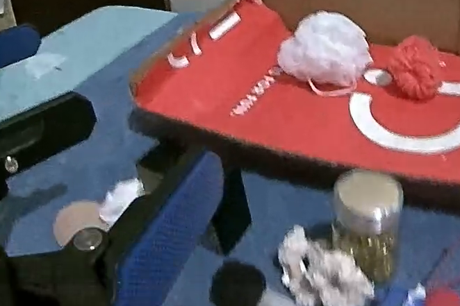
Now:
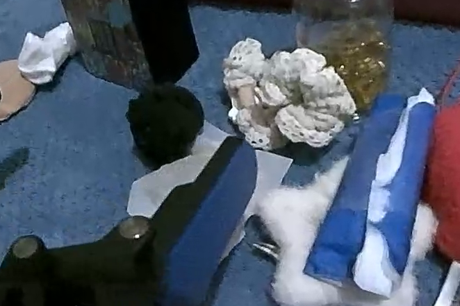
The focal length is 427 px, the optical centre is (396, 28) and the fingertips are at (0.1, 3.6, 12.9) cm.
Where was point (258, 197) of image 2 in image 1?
out of view
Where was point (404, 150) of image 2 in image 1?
out of view
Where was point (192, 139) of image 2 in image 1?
[259, 298]
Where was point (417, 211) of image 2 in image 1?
out of view
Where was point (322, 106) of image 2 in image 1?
[352, 290]
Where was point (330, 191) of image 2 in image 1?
out of view
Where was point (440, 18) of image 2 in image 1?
[439, 203]
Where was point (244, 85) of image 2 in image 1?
[294, 263]
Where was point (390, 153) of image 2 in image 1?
out of view
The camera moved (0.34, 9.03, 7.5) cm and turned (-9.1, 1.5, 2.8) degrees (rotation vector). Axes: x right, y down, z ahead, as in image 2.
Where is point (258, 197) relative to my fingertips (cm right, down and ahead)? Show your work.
Match in image 1: out of view, so can't triangulate
Depth ~ 14.5 cm
Right of the camera ~ -5.2 cm
Down from the camera ~ 6.4 cm
Offset = (right, down, depth) - fingertips = (-5.2, 6.4, 14.5) - (0.1, 3.6, 12.9) = (-5.3, 2.8, 1.6) cm
If I closed now, would that point be between the fingertips? no
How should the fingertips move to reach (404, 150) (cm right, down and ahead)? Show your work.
Match in image 1: out of view, so can't triangulate
Depth ~ 14.1 cm
Right of the camera ~ 0.3 cm
Down from the camera ~ 4.2 cm
Offset = (right, down, depth) - fingertips = (0.3, 4.2, 14.1) - (0.1, 3.6, 12.9) = (0.2, 0.6, 1.2) cm
If I closed now, would that point be between the fingertips? maybe
